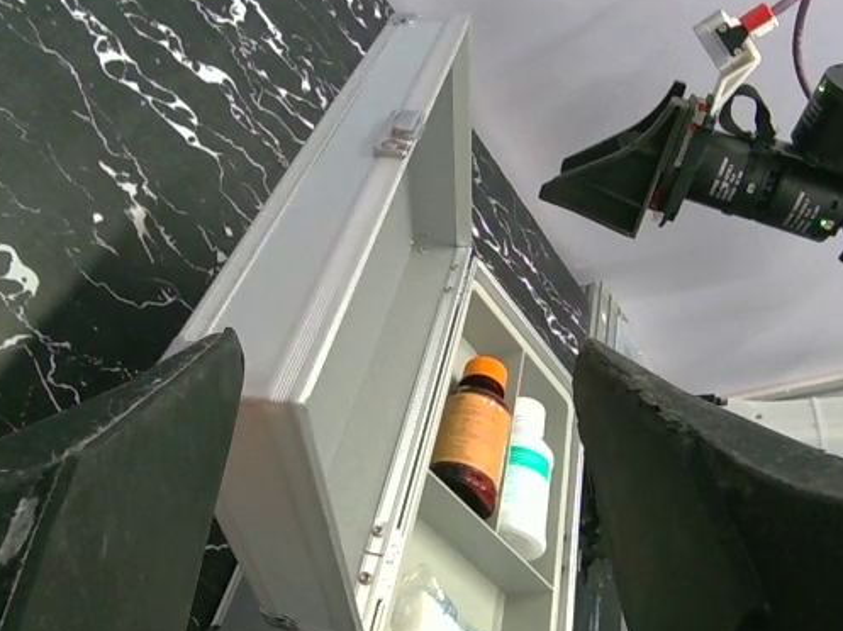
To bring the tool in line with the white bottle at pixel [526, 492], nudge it right.
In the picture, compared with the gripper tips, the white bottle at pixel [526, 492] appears lower.
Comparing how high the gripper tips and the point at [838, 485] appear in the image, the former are higher.
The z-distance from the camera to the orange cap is 16.8 in.
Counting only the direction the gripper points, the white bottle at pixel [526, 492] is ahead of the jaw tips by 2.8 in.
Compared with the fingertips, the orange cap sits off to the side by 1.9 in right.
